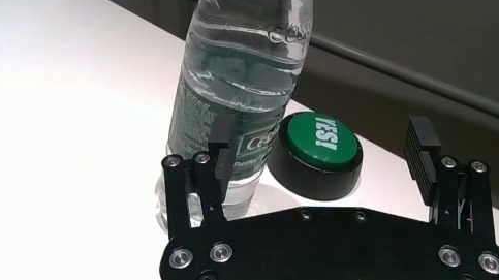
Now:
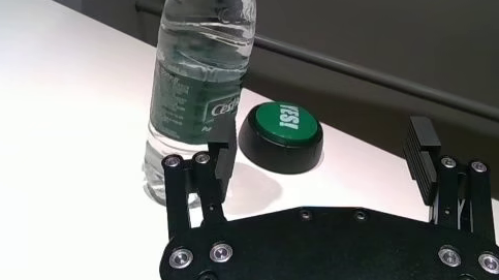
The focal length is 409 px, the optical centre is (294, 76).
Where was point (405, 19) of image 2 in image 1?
[440, 11]
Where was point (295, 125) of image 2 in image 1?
[334, 145]
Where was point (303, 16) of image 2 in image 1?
[328, 1]
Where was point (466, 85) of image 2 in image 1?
out of view
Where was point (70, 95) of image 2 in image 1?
[73, 90]
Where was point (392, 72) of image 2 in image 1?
[419, 68]
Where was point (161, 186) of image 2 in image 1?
hidden
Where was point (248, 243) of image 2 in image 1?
on the gripper
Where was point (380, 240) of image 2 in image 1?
on the gripper
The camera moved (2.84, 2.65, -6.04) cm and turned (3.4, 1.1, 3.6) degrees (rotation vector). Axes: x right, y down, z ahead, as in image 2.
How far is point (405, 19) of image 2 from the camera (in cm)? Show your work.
Match in image 1: (440, 11)
Lens distortion: small
Without the rotation = (440, 11) rotated by (-3.4, -1.1, -3.6) degrees = (427, 27)
Shift in x = 427 - 405 = 22 px
Pixels from centre = 427 - 294 = 133 px
Depth = (focal length * move right - pixels from centre * move ahead) / shift = (409 * 2.84 - 133 * (-6.04)) / 22 = (1161.56 - (-803.32)) / 22 = 1964.88 / 22 = 89.3 cm
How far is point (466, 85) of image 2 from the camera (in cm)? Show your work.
Match in image 1: out of view, so can't triangulate
Depth ~ 92.0 cm
